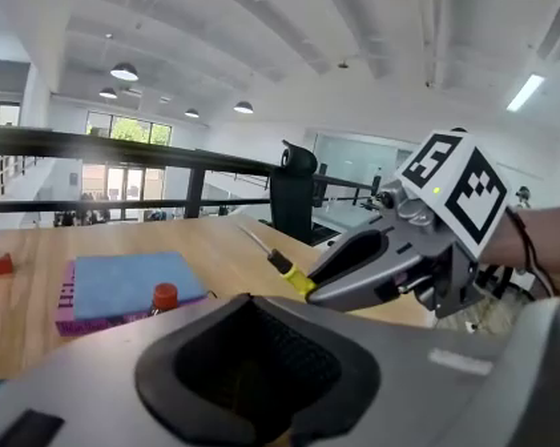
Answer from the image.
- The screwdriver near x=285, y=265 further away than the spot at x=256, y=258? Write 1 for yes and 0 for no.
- 0
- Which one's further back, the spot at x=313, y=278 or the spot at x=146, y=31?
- The spot at x=146, y=31
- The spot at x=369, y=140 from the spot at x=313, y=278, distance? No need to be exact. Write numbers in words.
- Two hundred fifteen inches
